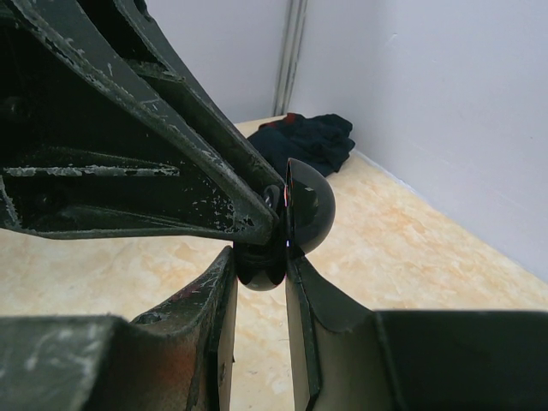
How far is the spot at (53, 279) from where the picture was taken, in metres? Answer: Looks like 0.407 metres.
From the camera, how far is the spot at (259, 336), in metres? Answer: Estimated at 0.388 metres.
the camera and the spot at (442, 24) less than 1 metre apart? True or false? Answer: true
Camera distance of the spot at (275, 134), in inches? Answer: Close to 26.5 inches.
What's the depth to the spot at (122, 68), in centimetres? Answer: Somewhere near 8.8 centimetres.
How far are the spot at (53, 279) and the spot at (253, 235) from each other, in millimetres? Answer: Close to 401 millimetres.
